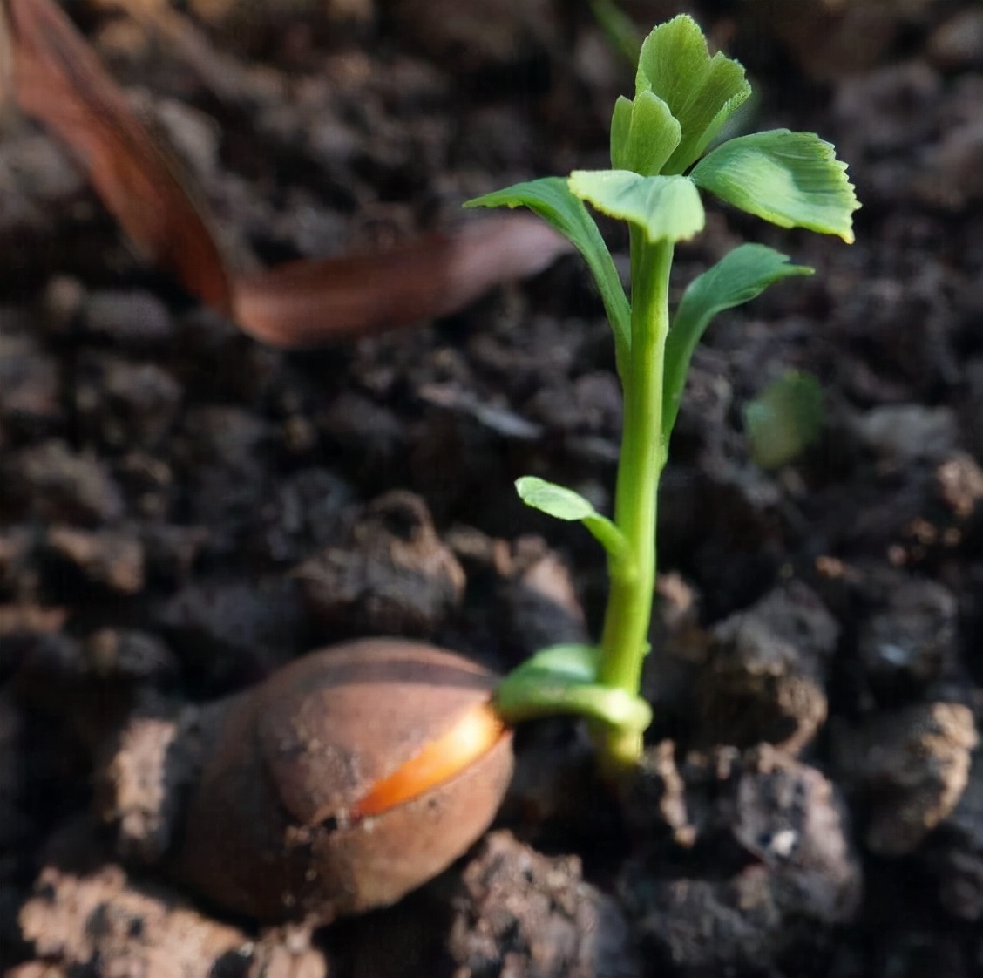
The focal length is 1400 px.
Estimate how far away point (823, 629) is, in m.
0.095
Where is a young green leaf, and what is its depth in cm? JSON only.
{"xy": [714, 301], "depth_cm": 8.1}
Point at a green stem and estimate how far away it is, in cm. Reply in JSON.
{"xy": [637, 486], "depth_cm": 8.0}
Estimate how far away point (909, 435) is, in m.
0.107
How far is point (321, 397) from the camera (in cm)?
11.5
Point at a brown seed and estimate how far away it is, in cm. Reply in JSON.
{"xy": [341, 780], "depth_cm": 8.5}
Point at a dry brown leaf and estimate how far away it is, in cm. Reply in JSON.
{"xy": [391, 281], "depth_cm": 11.4}
